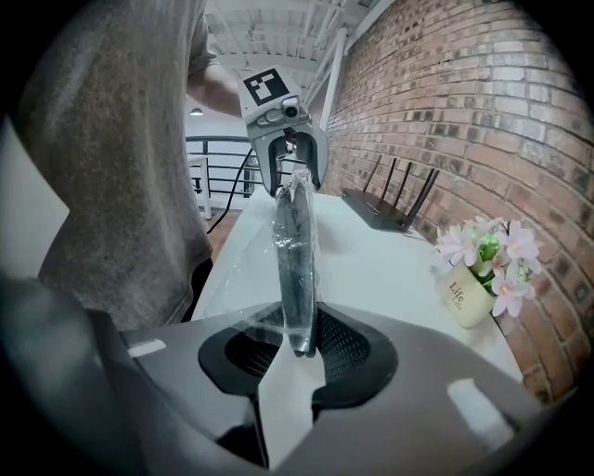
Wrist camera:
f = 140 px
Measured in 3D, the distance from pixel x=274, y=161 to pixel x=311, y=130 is 76 millimeters.
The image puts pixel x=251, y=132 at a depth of 184 millimeters.
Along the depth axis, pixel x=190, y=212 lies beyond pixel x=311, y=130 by 76 millimeters.
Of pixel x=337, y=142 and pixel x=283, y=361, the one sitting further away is pixel x=337, y=142.
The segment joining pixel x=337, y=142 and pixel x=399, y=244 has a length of 1384 millimeters.
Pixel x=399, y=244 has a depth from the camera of 335 millimeters.
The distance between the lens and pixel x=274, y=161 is 200 millimeters.
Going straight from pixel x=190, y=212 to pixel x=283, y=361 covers 325 millimeters.
